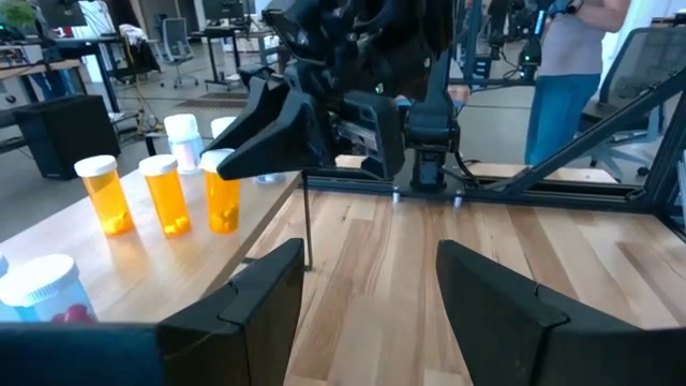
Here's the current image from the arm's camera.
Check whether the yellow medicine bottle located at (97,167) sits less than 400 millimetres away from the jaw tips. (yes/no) Yes
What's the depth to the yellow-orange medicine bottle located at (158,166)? 261 millimetres
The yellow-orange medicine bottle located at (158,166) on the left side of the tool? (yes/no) Yes
